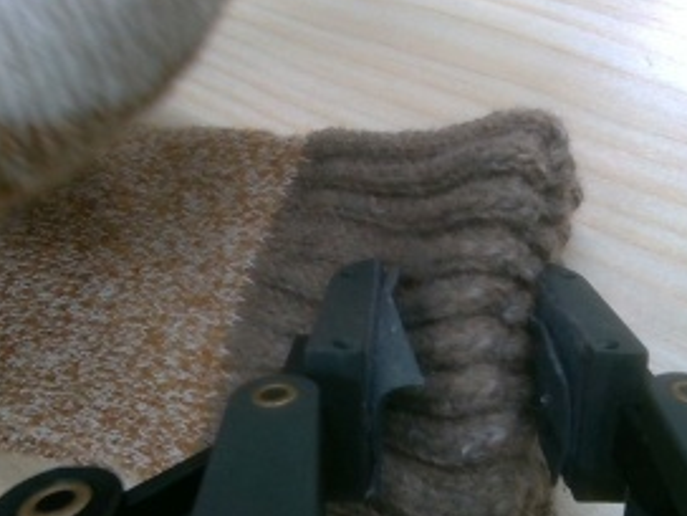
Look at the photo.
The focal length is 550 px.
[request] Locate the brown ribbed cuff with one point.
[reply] (463, 256)
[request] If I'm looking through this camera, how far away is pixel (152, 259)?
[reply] Looks like 143 millimetres.
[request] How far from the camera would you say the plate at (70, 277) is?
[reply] No plate in view, so I can't say.
